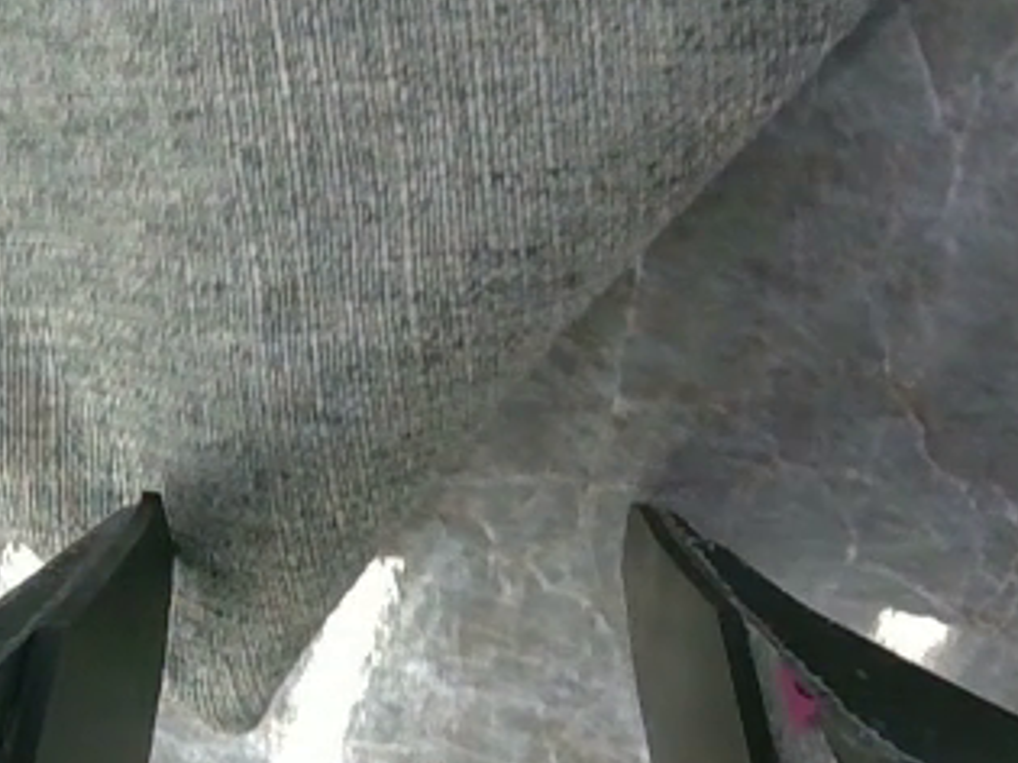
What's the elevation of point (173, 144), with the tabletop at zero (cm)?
About 1.7cm.
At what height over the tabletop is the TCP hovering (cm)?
About 1.6cm.
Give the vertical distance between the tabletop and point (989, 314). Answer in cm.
About 0.0cm.
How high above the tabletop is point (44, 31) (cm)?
About 1.6cm.
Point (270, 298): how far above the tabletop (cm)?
About 1.8cm.
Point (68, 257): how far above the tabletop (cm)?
About 1.7cm.
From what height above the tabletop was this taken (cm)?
About 13.1cm.
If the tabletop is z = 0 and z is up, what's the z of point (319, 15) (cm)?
About 1.6cm.
